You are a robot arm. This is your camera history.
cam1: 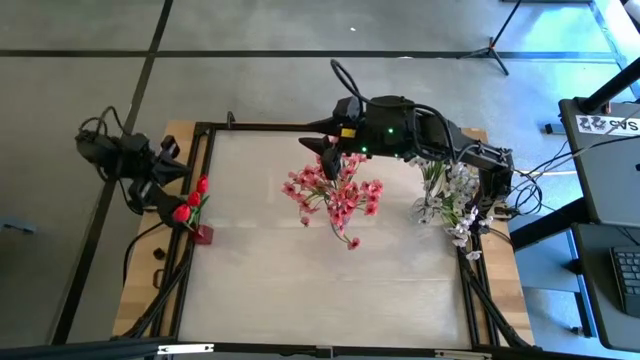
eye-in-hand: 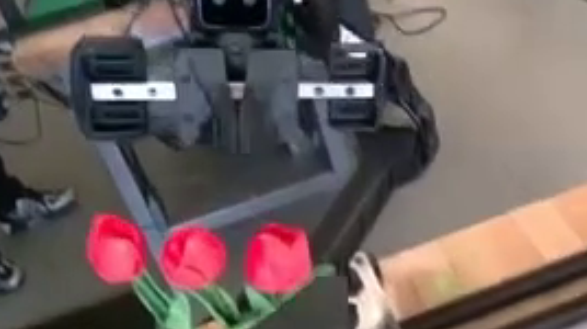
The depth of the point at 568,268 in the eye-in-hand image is 70cm.
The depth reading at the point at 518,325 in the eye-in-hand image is 66cm.
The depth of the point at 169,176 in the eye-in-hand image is 241cm.
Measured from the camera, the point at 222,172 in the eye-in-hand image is 232cm away.
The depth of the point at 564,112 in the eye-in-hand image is 241cm.
